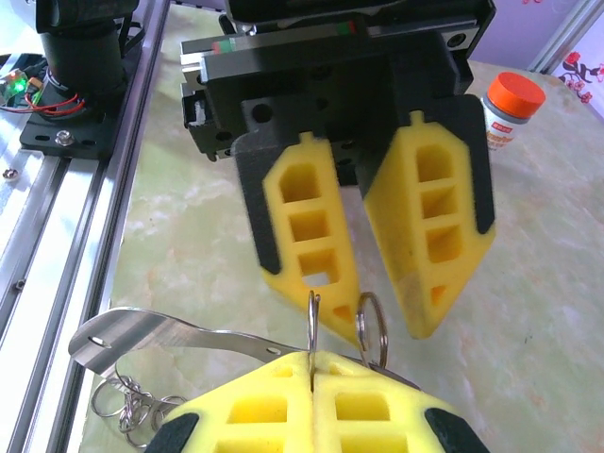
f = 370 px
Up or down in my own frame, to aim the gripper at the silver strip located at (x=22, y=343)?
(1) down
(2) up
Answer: (1) down
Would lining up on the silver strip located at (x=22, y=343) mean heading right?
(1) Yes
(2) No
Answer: (2) No
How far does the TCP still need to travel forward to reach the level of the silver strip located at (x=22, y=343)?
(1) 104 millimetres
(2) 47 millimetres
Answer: (1) 104 millimetres
